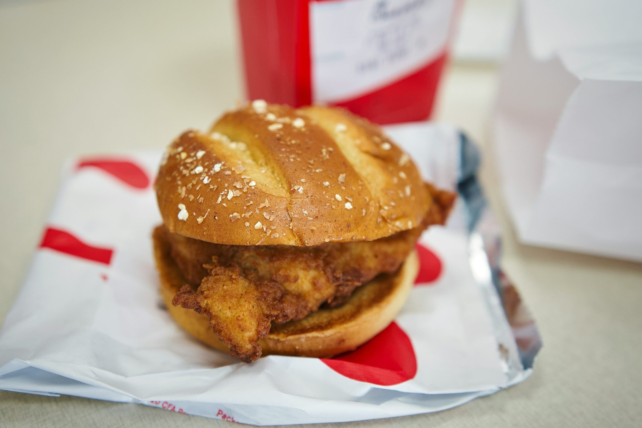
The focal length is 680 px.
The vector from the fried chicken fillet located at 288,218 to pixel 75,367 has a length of 100 mm.
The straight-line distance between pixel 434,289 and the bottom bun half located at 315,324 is 81 mm.
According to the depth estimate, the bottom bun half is 276 mm from the camera.
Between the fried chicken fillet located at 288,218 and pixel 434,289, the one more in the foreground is the fried chicken fillet located at 288,218.
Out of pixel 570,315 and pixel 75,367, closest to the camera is pixel 75,367.
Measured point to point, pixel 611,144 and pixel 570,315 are 85 mm apart.
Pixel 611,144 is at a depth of 309 mm.
